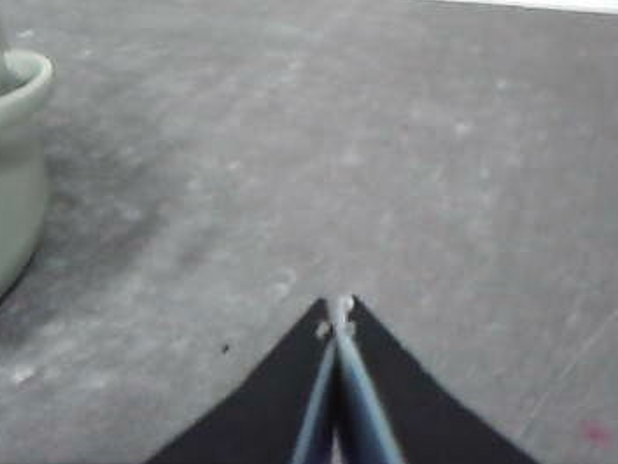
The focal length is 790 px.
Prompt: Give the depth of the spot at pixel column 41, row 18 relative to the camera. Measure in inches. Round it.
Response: 29 inches

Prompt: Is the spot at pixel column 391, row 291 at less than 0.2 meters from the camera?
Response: no

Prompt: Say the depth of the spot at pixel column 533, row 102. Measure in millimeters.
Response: 565 millimeters

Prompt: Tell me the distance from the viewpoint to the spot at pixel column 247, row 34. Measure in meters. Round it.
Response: 0.70 meters

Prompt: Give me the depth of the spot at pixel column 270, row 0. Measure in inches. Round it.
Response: 30 inches

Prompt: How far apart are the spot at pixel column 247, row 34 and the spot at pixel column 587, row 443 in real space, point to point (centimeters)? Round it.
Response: 49 centimeters

